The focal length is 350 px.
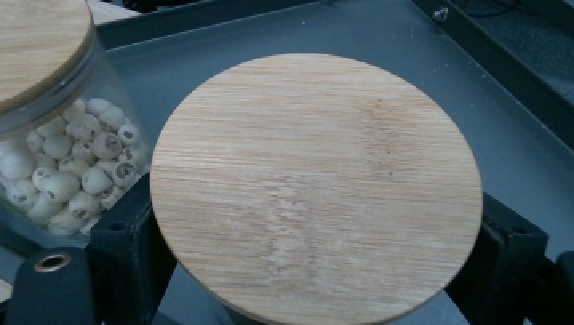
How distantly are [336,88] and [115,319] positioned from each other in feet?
0.225

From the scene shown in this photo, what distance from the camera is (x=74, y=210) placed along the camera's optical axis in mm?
128

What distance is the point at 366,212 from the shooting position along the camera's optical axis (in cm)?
6.4

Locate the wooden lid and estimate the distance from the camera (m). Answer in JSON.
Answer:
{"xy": [317, 188], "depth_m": 0.066}

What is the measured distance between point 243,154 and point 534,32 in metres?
1.876

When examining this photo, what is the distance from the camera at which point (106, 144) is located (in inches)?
4.63

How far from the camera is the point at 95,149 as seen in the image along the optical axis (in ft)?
0.380

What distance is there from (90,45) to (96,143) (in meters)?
0.032

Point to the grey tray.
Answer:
[490,116]

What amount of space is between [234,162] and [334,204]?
21 millimetres

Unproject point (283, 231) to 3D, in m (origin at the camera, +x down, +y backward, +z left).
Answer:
(0.012, -0.061, 0.001)

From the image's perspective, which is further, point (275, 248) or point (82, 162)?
point (82, 162)

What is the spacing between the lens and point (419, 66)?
0.239 m

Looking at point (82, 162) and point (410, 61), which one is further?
point (410, 61)

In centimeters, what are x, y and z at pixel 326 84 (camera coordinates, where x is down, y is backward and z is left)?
(-1.8, -8.0, -0.9)

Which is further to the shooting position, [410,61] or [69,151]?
[410,61]

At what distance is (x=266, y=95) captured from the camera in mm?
78

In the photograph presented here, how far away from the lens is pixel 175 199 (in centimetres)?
6.3

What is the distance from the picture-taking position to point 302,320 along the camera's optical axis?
0.174ft
